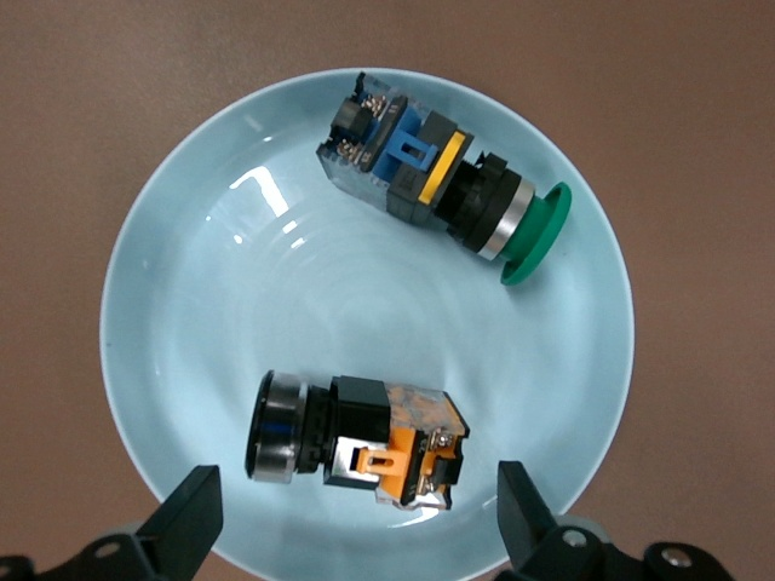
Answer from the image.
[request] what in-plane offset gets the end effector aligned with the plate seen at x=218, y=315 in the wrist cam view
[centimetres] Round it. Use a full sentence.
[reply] In the plane at right angles to the fingers, the tool must move to align with the plate seen at x=218, y=315 by 6cm left and 5cm up.
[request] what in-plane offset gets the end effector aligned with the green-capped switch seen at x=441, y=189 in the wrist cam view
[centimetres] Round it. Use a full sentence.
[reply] In the plane at right angles to the fingers, the tool must move to align with the green-capped switch seen at x=441, y=189 by 3cm right and 10cm up.
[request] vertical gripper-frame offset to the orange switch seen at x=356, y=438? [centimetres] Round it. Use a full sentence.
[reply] According to the wrist camera, the orange switch seen at x=356, y=438 sits relative to the claw's center line at 2cm up.
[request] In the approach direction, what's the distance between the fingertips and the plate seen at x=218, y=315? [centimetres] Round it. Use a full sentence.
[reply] The remaining forward travel before the fingers are even with the plate seen at x=218, y=315 is 2cm.
